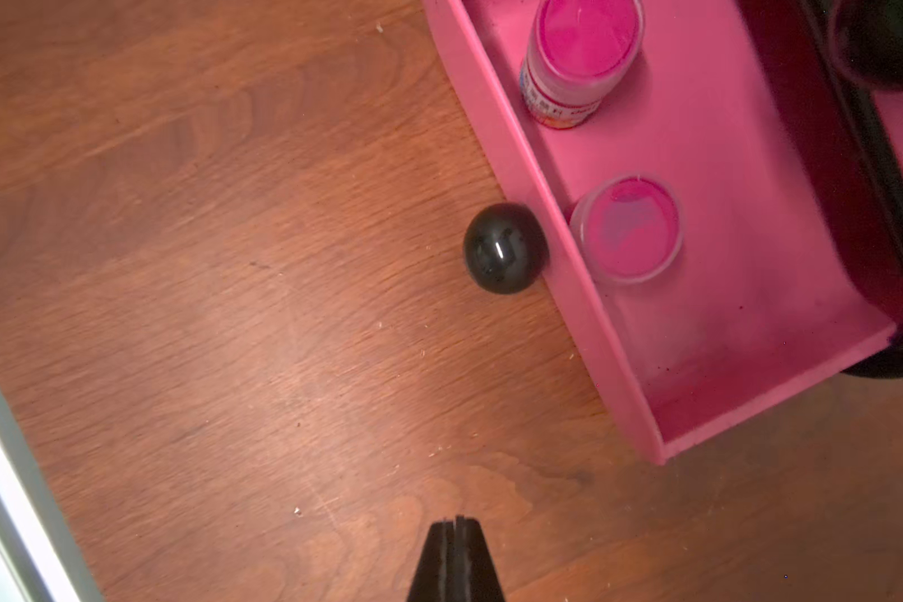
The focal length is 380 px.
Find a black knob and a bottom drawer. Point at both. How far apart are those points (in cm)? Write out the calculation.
Black knob: at (505, 248), depth ≈ 12.7 cm
Bottom drawer: at (750, 326), depth ≈ 16.2 cm
Offset in the image plane ≈ 11.2 cm
Depth offset = 16.2 - 12.7 = 3.5 cm
Distance = √(offset in the image plane² + depth offset²) = √(11.2² + 3.5²) = 11.7 cm
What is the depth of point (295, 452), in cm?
15.9
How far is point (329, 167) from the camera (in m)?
0.15
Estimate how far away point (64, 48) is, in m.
0.14
